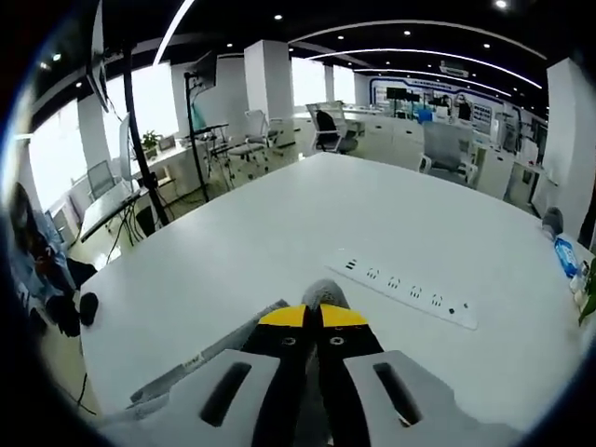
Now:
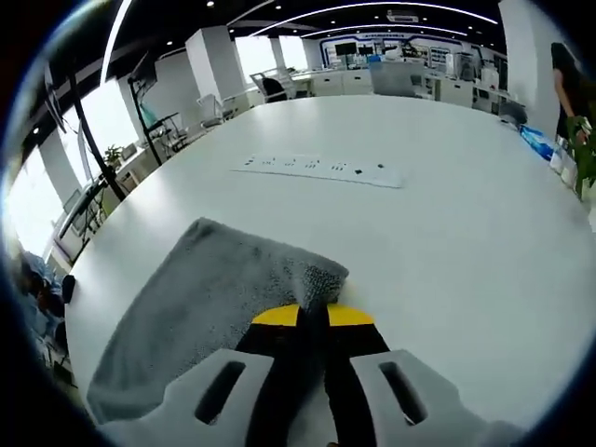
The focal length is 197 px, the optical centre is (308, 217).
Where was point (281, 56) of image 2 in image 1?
[332, 86]
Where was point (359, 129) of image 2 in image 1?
[445, 245]
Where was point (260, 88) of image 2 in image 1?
[312, 120]
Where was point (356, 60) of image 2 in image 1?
[402, 105]
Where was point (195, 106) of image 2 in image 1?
[241, 116]
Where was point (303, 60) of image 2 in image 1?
[351, 94]
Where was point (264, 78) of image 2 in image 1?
[318, 110]
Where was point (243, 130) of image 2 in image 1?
[321, 194]
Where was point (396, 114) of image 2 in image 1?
[468, 221]
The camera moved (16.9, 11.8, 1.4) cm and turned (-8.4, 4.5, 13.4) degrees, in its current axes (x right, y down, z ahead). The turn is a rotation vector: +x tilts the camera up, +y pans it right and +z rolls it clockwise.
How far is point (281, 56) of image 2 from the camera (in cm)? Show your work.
In image 1: (332, 86)
Lens distortion: too large to triangulate
Depth by eye ≈ 456.7 cm
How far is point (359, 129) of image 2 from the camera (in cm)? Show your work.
In image 1: (445, 245)
Lens distortion: too large to triangulate
Depth by eye ≈ 36.5 cm
